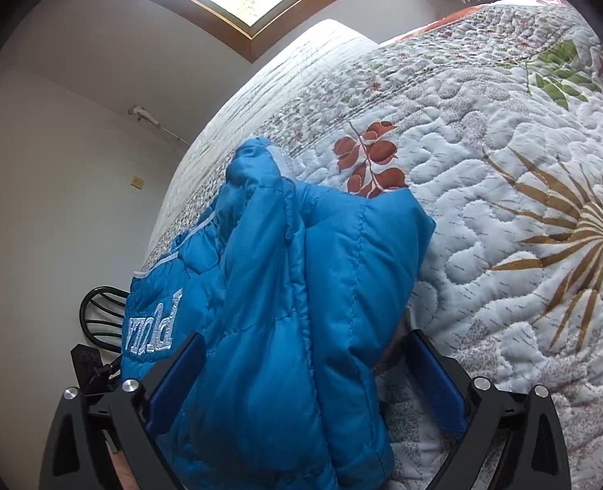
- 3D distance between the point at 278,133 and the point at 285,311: 286 millimetres
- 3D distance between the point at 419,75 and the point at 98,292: 1482 millimetres
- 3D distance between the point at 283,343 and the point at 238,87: 1820 millimetres
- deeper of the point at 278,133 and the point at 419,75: The point at 278,133
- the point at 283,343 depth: 87 millimetres
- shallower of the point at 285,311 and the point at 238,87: The point at 285,311
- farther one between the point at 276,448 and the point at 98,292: The point at 98,292
